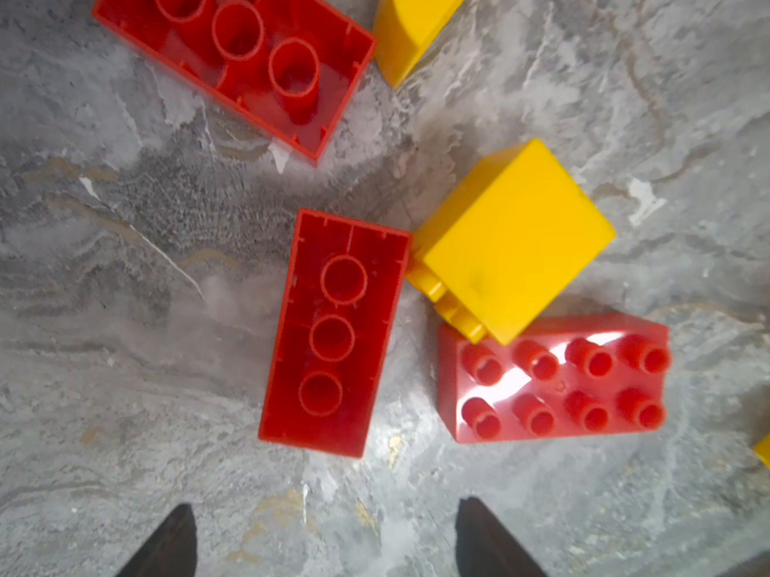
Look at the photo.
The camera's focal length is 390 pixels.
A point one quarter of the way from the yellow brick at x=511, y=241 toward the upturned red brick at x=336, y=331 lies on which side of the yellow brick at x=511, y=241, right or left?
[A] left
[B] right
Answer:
A
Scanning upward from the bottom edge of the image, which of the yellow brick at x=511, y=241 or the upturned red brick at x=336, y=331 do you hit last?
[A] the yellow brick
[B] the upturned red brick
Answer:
A
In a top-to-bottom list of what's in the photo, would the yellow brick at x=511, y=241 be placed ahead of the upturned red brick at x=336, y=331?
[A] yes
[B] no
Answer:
A
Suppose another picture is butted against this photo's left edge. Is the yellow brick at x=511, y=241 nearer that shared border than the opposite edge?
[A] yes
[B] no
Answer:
B
